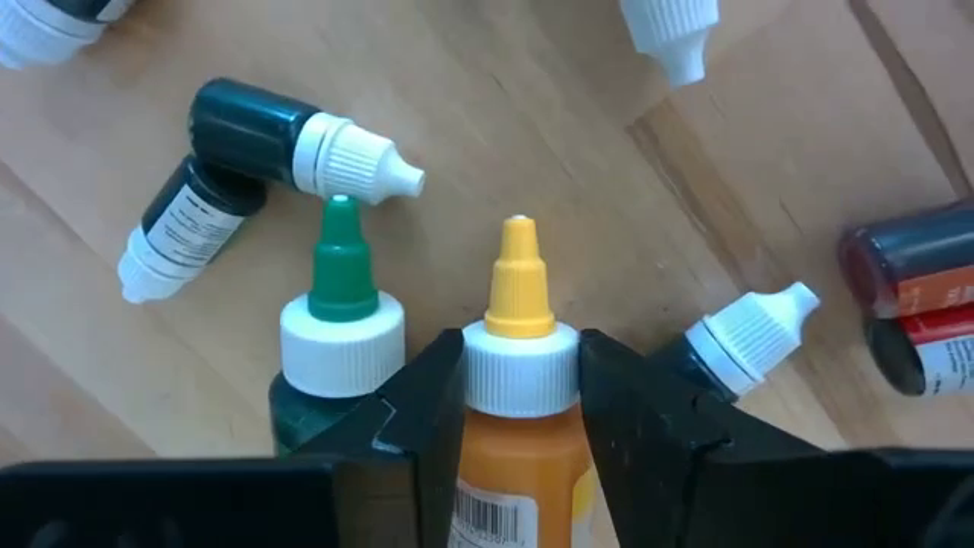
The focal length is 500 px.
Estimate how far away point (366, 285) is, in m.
0.101
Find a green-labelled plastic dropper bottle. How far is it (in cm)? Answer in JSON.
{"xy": [343, 321], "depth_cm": 9.8}
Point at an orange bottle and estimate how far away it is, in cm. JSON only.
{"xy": [525, 486], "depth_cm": 9.4}
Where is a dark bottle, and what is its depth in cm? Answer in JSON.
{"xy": [904, 256], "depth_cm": 8.7}
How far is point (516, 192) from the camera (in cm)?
10.9
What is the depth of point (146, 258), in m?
0.109
